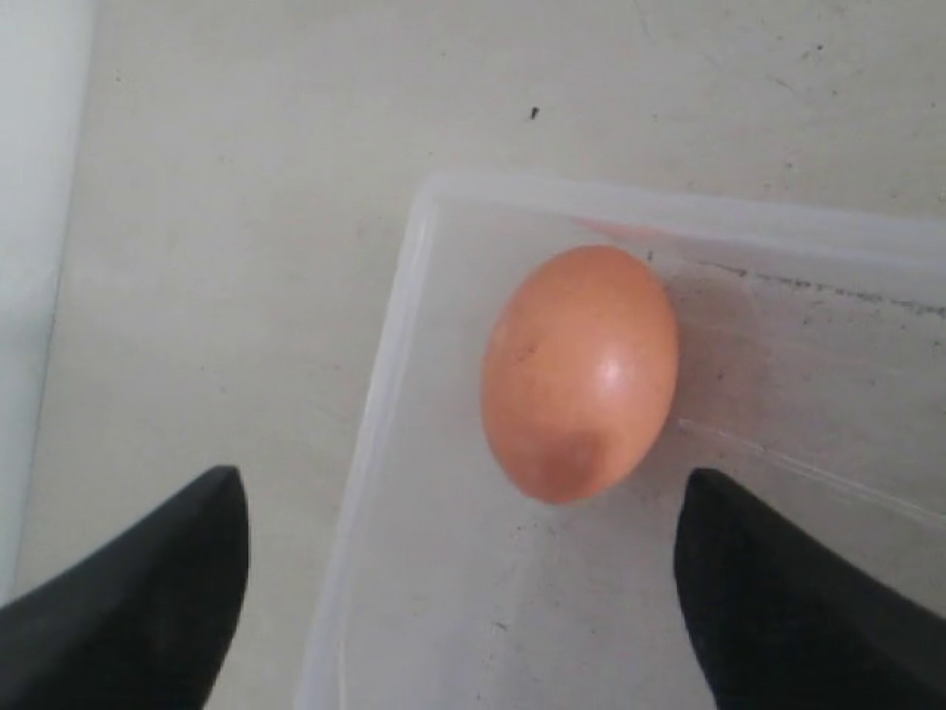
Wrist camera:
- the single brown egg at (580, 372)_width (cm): 4.2
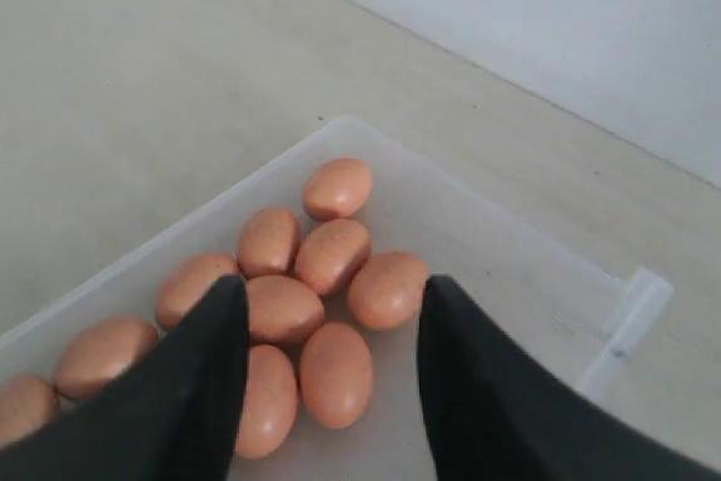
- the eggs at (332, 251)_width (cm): 3.9
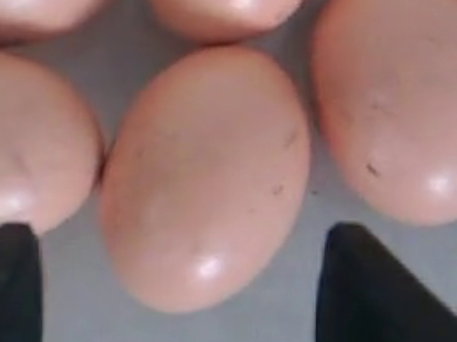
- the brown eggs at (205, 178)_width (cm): 3.9
